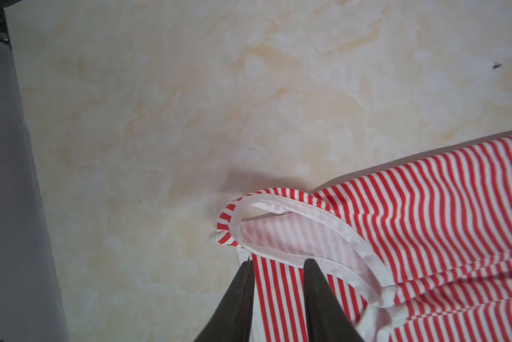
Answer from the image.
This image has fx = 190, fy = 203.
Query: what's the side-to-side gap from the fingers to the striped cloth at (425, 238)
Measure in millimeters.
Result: Right: 156 mm
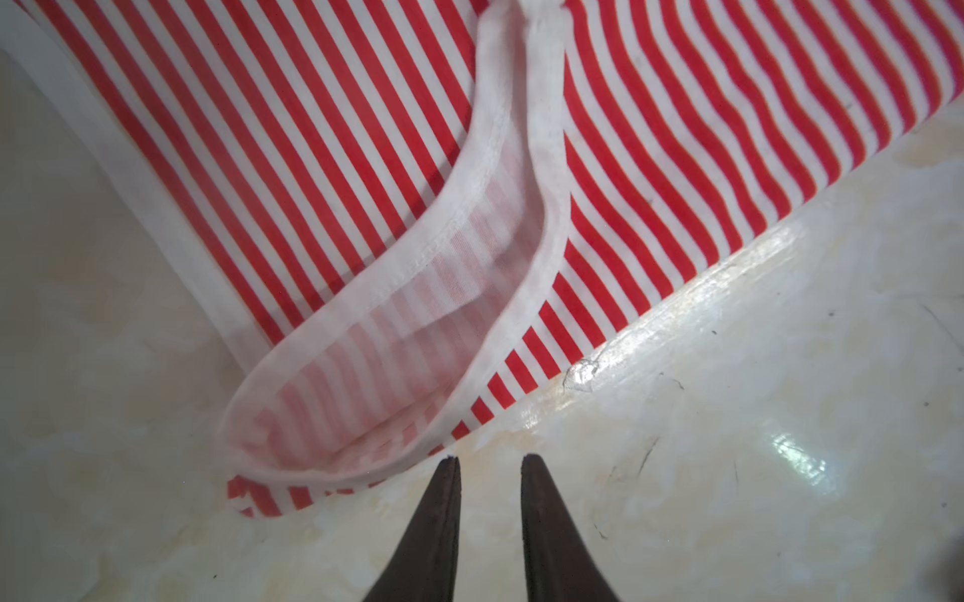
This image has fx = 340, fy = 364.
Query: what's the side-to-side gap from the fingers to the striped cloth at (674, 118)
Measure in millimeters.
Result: Right: 66 mm
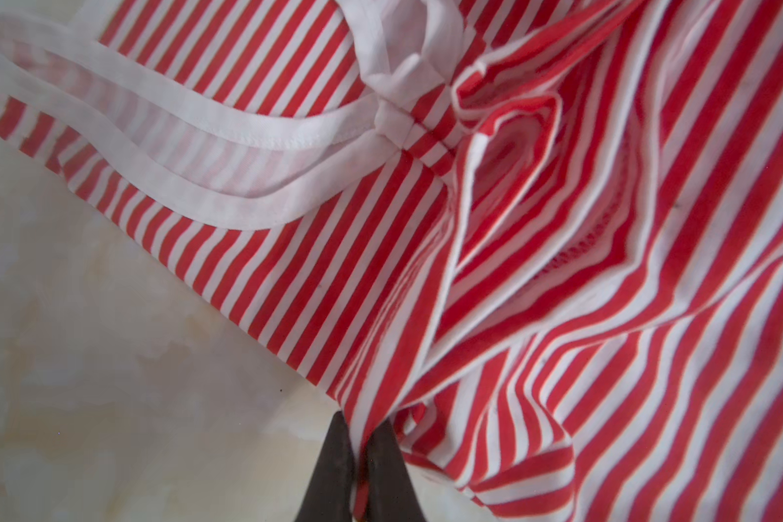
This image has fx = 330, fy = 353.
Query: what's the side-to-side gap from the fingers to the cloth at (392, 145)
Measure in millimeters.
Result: Right: 17 mm
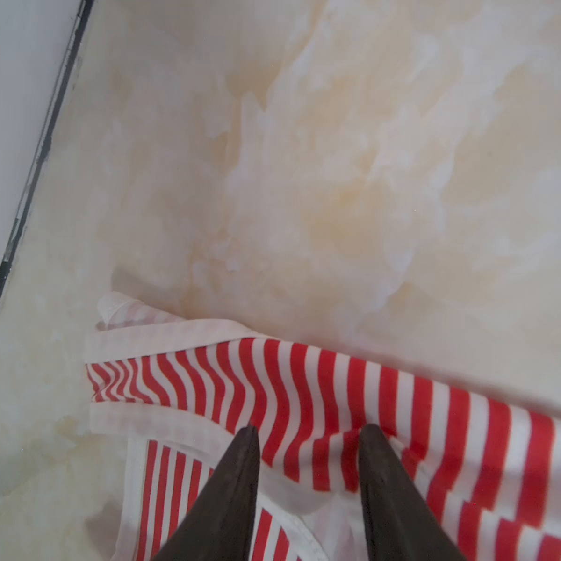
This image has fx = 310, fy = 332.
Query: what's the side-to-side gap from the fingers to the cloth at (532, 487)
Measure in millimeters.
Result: Right: 57 mm
